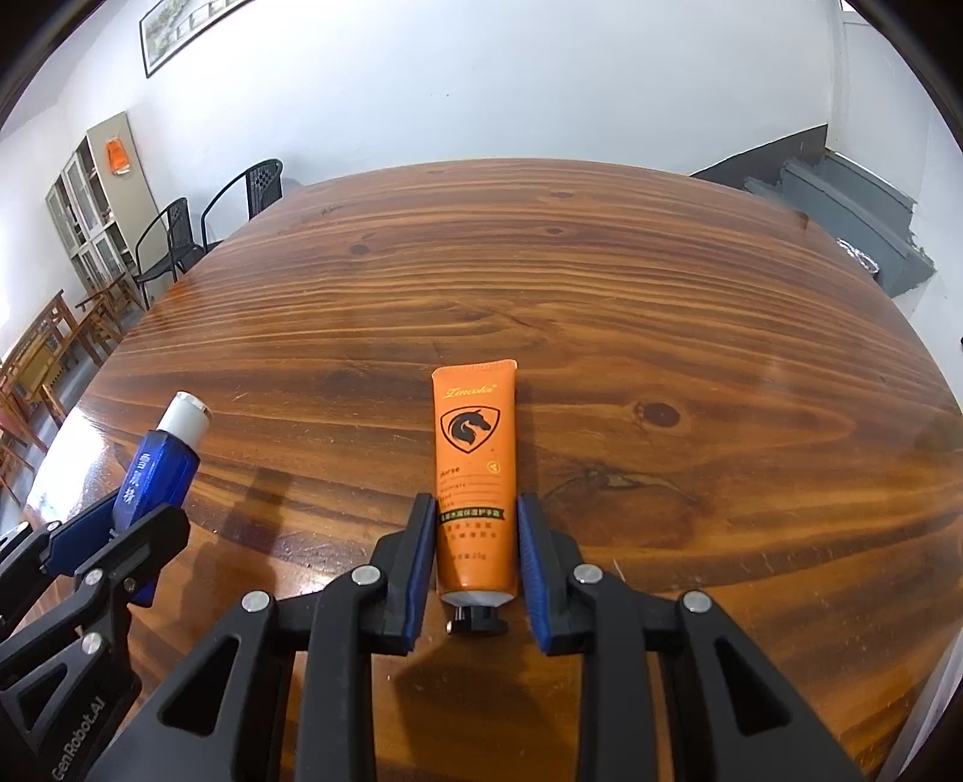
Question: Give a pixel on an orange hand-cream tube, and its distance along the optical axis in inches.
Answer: (x=476, y=476), 5 inches

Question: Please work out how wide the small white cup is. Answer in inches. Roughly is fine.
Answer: No small white cup in view, so I can't say.

